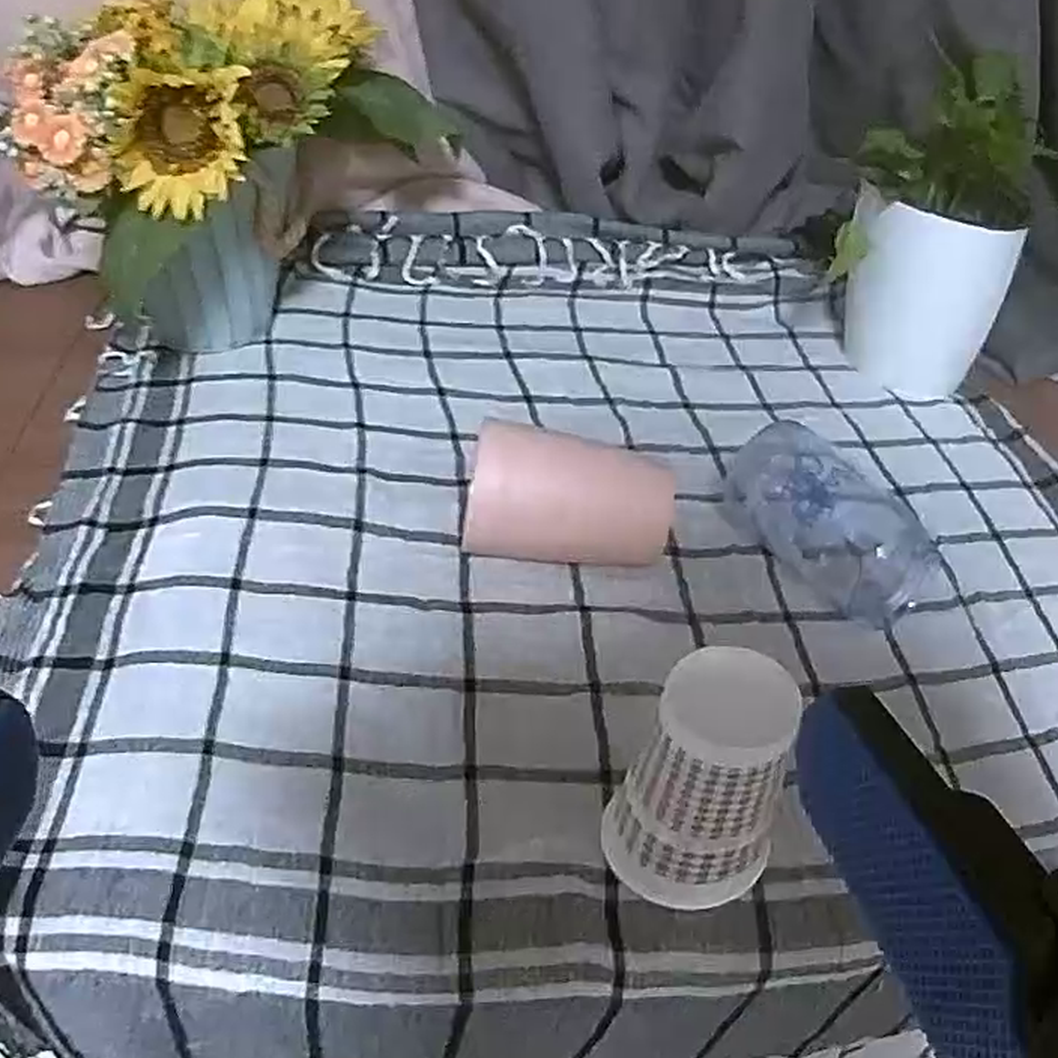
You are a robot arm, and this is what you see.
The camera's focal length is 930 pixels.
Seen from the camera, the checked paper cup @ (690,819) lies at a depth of 30.6 centimetres.
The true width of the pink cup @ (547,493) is 6.6 centimetres.
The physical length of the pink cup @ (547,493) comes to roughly 10.8 centimetres.
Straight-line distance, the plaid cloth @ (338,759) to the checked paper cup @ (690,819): 15.9 centimetres.
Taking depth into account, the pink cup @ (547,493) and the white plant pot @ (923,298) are 36.3 centimetres apart.
